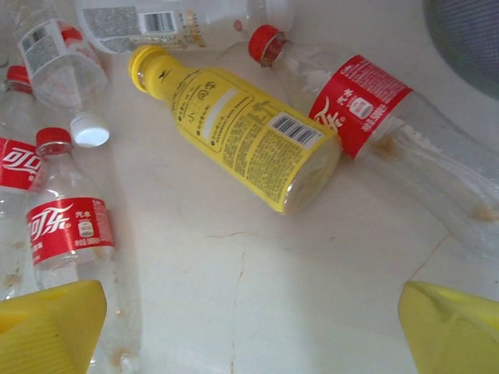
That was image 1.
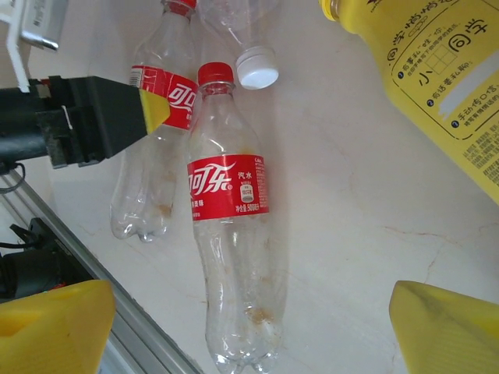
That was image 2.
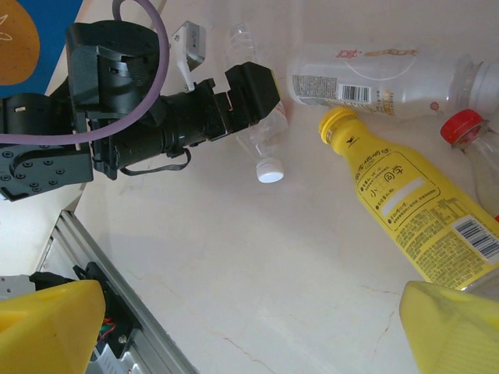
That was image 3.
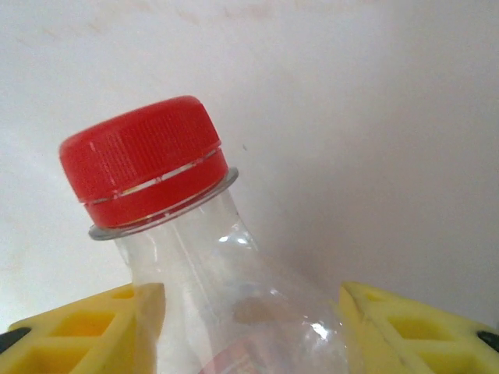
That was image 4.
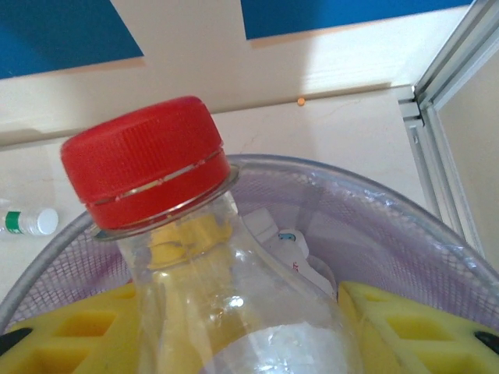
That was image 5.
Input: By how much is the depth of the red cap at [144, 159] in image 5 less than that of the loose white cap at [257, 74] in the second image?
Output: 0.169m
